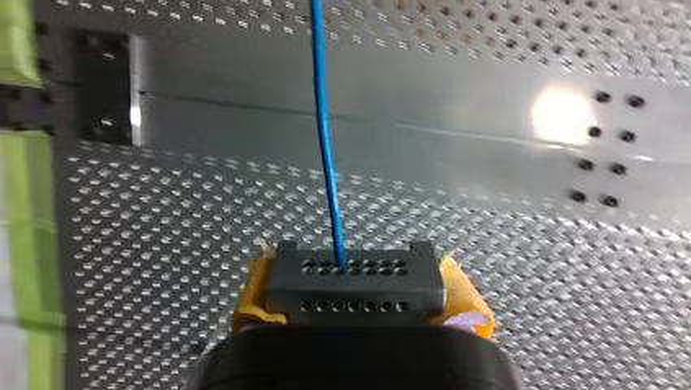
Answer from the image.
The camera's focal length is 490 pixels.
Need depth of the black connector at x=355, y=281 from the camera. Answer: 11.4cm
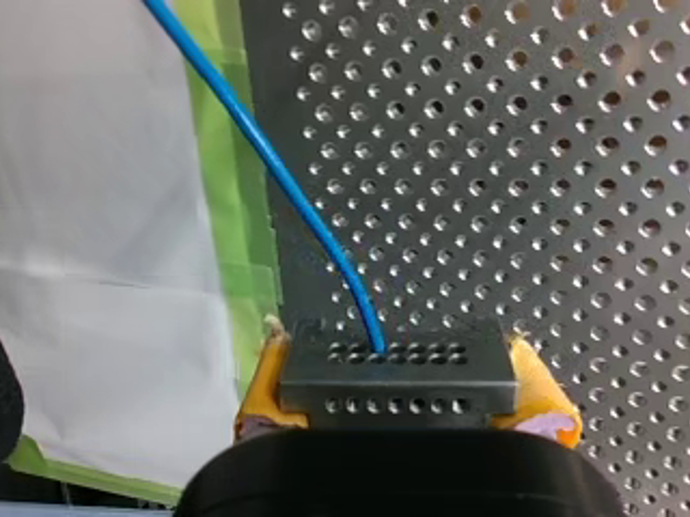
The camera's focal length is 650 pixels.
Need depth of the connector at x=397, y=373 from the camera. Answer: 11.2cm
